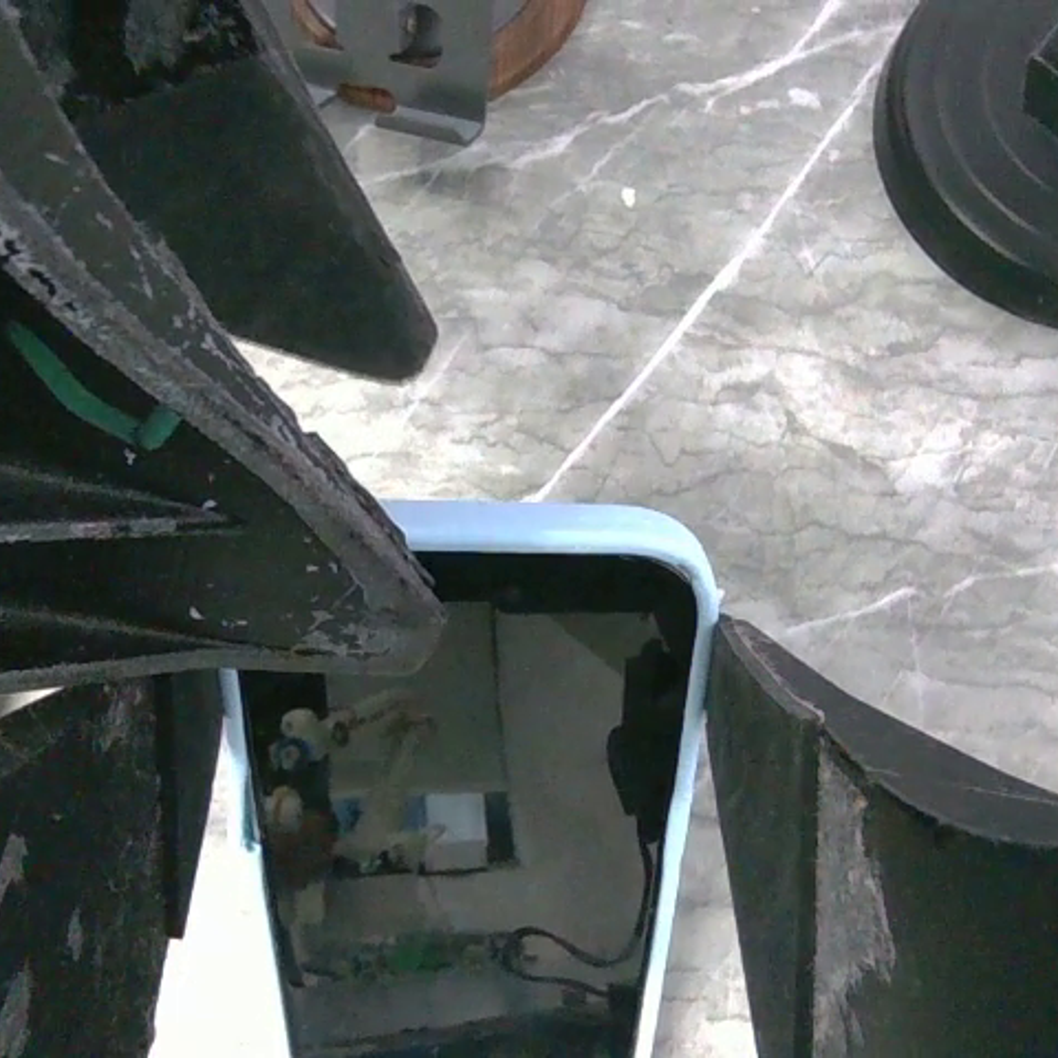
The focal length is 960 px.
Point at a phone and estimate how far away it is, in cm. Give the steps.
Location: (466, 792)
Endpoints: (239, 780), (693, 780)
Size in pixels = 693 - 239 = 454 px
Actual size ≈ 7.1 cm
Depth = focal length · actual size / size in pixels = 960 · 7.1 / 454 = 15.0 cm
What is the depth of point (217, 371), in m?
0.083
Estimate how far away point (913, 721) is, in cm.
22.3
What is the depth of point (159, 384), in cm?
8.0
